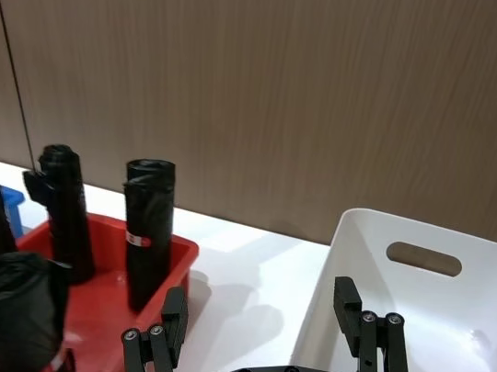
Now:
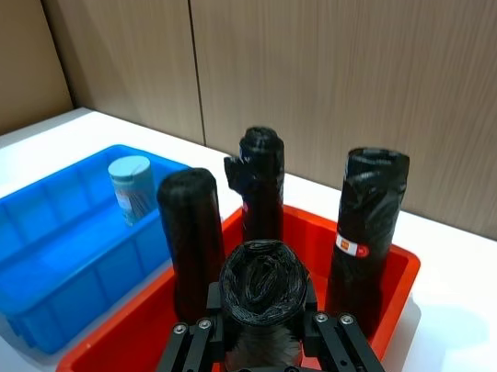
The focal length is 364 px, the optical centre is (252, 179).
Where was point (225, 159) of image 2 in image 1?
[24, 173]
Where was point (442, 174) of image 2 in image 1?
[236, 184]
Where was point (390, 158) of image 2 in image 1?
[160, 166]
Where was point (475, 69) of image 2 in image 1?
[244, 101]
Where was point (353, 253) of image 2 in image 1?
[139, 244]
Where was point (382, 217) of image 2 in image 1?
[157, 212]
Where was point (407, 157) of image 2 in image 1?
[173, 164]
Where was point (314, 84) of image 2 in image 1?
[129, 111]
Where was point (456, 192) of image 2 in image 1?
[248, 197]
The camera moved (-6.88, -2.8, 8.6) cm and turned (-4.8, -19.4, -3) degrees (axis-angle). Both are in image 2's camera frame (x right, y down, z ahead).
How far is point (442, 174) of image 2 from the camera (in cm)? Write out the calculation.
Same point in image 1: (236, 184)
Lens distortion: small
Without the rotation = (236, 184) rotated by (4.8, 19.4, 3) degrees = (363, 155)
Shift in x = 363 - 442 = -79 px
Pixels from centre = 363 - 252 = 111 px
Depth = (focal length * move right - pixels from centre * move ahead) / shift = (364 * (-6.88) - 111 * 8.6) / (-79) = (-2504.32 - 954.6) / (-79) = -3458.92 / (-79) = 43.8 cm
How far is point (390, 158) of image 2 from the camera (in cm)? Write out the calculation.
Same point in image 1: (160, 166)
Lens distortion: small
Without the rotation = (160, 166) rotated by (4.8, 19.4, 3) degrees = (287, 134)
Shift in x = 287 - 390 = -103 px
Pixels from centre = 287 - 252 = 35 px
Depth = (focal length * move right - pixels from centre * move ahead) / shift = (364 * (-6.88) - 35 * 8.6) / (-103) = (-2504.32 - 301) / (-103) = -2805.32 / (-103) = 27.2 cm
